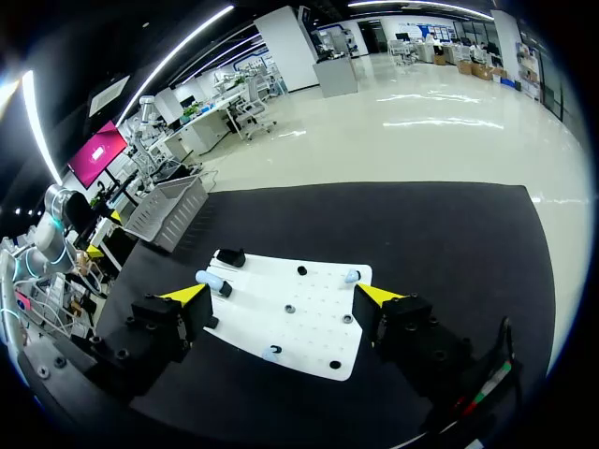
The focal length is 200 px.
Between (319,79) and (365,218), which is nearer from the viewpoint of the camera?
(365,218)

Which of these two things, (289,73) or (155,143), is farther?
(289,73)

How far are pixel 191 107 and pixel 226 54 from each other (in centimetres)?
242.3

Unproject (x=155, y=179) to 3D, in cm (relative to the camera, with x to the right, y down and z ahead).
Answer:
(-178.4, -52.9, 221.0)

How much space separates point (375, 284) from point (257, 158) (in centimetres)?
244.5

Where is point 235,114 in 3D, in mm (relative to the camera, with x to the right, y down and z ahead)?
(-995, -1960, 3287)

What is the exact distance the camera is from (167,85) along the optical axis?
13.558ft

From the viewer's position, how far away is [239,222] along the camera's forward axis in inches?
17.02

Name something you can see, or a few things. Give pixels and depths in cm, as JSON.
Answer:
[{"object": "case", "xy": [208, 276], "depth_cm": 29.3}, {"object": "board", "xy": [309, 341], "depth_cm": 21.5}]

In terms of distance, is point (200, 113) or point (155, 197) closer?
point (155, 197)

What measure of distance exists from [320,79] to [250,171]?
8.255 ft

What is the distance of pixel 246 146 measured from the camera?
9.710 ft

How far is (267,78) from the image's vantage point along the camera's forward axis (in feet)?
14.124

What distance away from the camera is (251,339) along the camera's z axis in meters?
0.242

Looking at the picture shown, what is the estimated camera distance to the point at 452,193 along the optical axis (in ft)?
0.872

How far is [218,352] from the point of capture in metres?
0.241

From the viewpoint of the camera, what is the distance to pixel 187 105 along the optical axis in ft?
15.690

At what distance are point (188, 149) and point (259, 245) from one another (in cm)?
472.4
